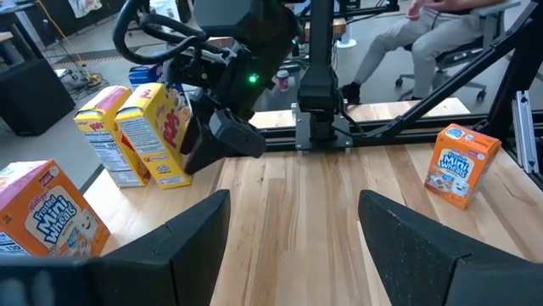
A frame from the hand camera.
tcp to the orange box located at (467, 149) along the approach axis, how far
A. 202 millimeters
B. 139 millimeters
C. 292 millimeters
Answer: C. 292 millimeters
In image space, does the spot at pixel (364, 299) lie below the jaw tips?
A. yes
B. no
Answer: A. yes
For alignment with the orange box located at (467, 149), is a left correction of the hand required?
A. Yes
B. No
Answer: B. No
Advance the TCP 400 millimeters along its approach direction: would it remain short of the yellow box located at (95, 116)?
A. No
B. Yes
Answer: A. No
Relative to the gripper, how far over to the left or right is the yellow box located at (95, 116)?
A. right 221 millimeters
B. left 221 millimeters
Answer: B. left 221 millimeters
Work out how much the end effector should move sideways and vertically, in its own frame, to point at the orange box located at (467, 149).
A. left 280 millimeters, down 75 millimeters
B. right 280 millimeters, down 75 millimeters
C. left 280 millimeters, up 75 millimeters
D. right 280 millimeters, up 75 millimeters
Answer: B. right 280 millimeters, down 75 millimeters
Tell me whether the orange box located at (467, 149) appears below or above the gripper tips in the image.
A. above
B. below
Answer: A. above
